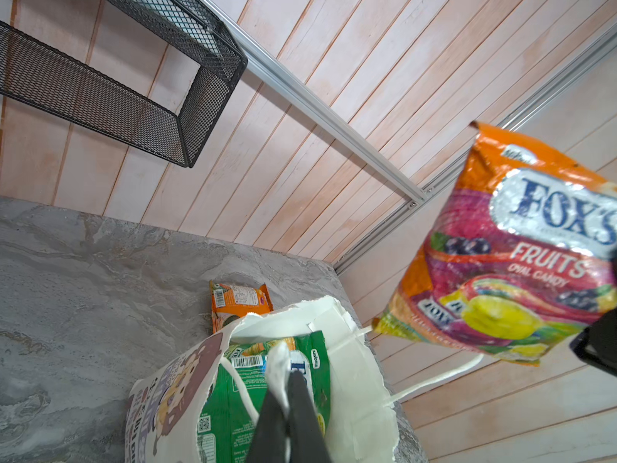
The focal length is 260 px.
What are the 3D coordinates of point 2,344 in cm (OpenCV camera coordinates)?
(-35.7, 12.3, 26.8)

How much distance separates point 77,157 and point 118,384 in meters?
0.317

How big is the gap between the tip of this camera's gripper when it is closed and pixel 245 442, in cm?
19.7

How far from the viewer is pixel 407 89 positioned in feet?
1.841

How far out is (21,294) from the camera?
30.6cm

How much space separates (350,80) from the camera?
49.3cm

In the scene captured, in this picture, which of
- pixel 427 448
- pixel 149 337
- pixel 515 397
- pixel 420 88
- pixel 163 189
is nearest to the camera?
pixel 149 337

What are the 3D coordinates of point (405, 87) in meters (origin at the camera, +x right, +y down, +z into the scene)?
(0.196, -0.277, 0.556)

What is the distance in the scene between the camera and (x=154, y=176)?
0.445 metres

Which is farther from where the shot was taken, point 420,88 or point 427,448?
point 427,448

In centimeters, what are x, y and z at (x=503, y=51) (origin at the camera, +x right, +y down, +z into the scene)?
(40.7, -35.5, 59.0)

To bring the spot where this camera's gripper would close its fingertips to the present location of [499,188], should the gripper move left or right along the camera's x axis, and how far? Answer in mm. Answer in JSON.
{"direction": "right", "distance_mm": 116}

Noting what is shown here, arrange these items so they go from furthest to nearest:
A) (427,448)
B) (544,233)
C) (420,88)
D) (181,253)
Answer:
(427,448), (420,88), (181,253), (544,233)

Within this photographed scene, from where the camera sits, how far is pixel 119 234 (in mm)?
453

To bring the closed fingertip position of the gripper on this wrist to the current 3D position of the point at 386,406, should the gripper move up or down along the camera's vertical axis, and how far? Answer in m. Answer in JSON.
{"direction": "down", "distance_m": 0.119}

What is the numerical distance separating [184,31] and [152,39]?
0.164m

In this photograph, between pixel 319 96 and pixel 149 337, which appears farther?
pixel 319 96

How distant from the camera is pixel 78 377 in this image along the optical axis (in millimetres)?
299

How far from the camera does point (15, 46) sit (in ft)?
0.746

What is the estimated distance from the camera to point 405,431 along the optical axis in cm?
68.6

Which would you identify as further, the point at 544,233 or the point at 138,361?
the point at 138,361

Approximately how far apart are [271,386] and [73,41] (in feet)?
1.382

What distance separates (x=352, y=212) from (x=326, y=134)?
0.298 m

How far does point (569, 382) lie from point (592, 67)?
2.225ft

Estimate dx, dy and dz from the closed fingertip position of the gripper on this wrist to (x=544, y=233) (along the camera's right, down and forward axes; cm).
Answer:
(14.0, -5.1, 6.4)

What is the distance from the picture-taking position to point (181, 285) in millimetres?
475

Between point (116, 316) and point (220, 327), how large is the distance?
6.45 inches
